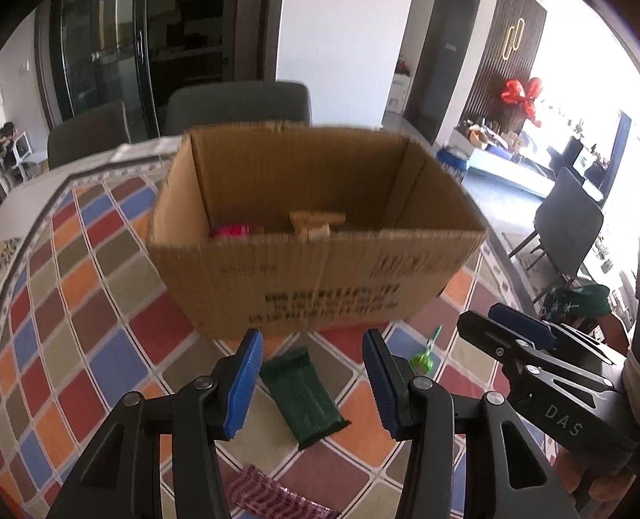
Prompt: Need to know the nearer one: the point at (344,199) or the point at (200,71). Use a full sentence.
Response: Between the point at (200,71) and the point at (344,199), the nearer to the camera turns out to be the point at (344,199).

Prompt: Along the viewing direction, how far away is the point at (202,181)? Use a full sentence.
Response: From where the picture was taken, the point at (202,181) is about 9.3 inches away.

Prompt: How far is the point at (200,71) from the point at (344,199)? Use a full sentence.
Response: Measured point to point, the point at (200,71) and the point at (344,199) are 126.0 inches apart.

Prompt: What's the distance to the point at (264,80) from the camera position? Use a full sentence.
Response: The camera depth at the point at (264,80) is 39.1 inches.

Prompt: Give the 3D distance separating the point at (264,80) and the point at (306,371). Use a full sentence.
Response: Measured point to point, the point at (264,80) and the point at (306,371) are 50.2 inches apart.

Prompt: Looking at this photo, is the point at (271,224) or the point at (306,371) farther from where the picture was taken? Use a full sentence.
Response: Of the point at (271,224) and the point at (306,371), the more remote from the camera is the point at (271,224).

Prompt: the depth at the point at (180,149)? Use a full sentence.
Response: The camera's distance to the point at (180,149) comes out to 6.8 inches.

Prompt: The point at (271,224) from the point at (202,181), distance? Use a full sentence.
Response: A straight line from the point at (271,224) to the point at (202,181) would be 4.0 inches long.

